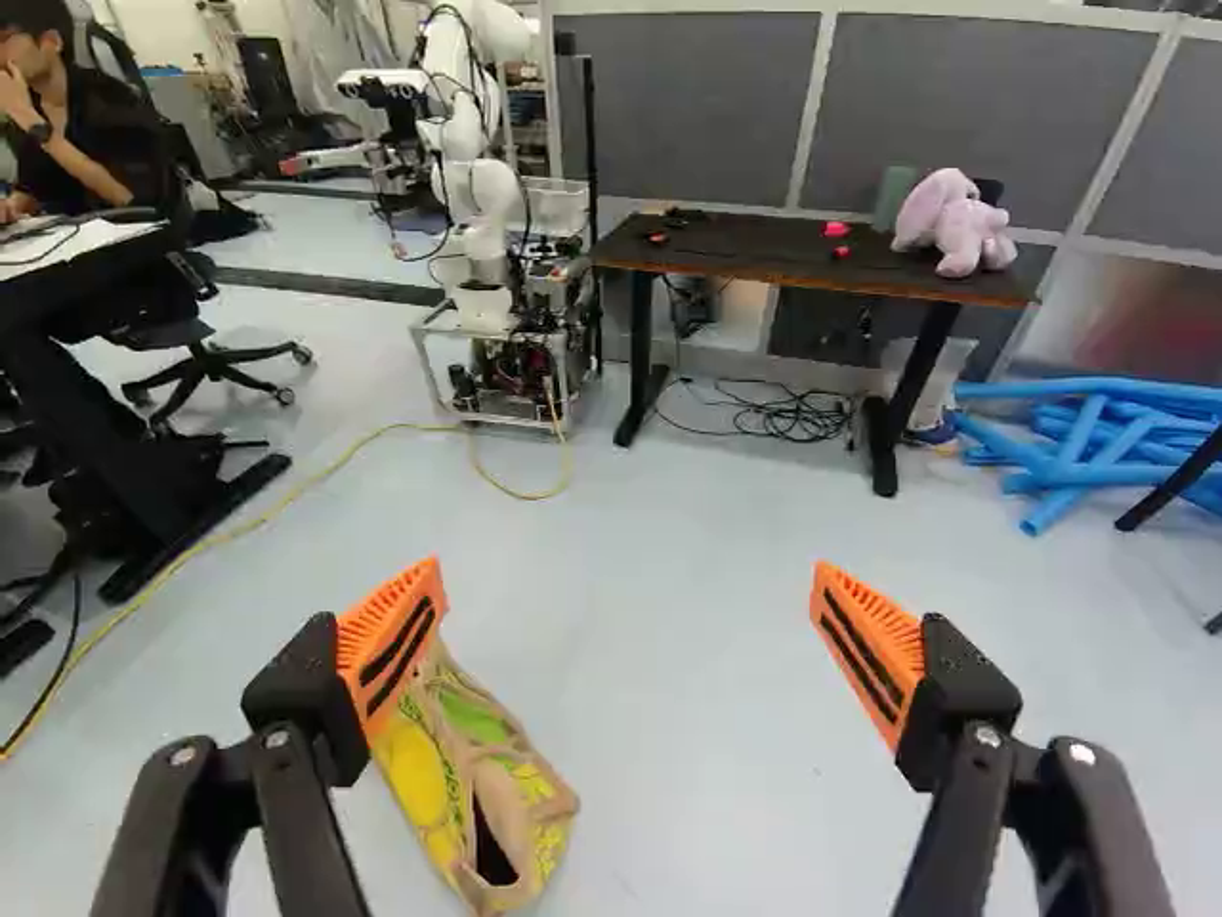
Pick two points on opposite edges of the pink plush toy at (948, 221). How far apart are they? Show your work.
True span ≈ 28.8 cm
Opposite edges: (906, 198), (1015, 258)
Apparent span = √((1015 − 906)² + (258 − 198)²) = 124 px
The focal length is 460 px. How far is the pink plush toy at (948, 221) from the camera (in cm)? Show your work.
Depth = focal length × true span ÷ apparent span = 460 × 28.8 ÷ 124 = 106.8 cm
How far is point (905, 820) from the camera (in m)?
0.815
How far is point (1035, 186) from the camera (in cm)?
124.5
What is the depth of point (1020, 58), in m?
1.090
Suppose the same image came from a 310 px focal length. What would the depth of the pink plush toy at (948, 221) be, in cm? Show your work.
Depth = focal length × true span ÷ apparent span = 310 × 28.8 ÷ 124 = 72.0 cm
